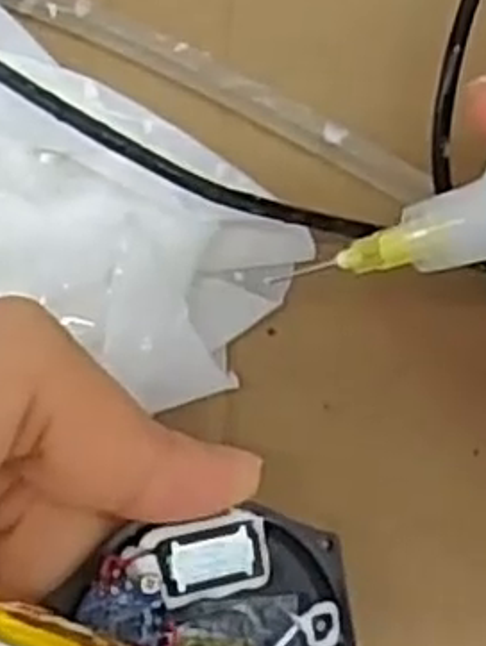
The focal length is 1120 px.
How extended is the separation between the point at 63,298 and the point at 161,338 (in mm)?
17

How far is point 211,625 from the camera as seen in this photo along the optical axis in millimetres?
156

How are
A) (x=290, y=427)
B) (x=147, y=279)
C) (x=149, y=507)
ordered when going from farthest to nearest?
(x=290, y=427)
(x=147, y=279)
(x=149, y=507)

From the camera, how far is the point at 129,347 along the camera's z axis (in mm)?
178

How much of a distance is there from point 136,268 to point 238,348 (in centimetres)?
2.9

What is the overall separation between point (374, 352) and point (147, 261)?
0.154 ft

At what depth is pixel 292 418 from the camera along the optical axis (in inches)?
7.75

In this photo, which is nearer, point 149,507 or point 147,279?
point 149,507

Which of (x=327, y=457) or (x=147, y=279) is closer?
(x=147, y=279)

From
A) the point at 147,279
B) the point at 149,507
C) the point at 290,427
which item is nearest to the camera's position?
the point at 149,507

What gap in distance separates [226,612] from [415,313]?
69 millimetres

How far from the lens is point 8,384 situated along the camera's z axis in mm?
127

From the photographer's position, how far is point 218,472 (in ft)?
0.491

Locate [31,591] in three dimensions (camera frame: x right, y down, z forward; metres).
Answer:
(-0.028, 0.035, 0.147)

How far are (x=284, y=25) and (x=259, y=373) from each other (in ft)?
0.207

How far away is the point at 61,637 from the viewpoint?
0.139m

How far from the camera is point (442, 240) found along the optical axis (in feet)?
0.502

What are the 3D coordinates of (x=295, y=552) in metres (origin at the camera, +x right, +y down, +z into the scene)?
(0.007, 0.033, 0.161)

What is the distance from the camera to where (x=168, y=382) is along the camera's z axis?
0.180 metres

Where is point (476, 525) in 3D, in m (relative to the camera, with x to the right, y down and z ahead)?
(0.041, 0.035, 0.198)

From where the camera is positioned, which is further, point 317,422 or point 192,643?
point 317,422

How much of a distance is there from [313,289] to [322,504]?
38 millimetres

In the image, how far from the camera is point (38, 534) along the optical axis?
5.79 inches
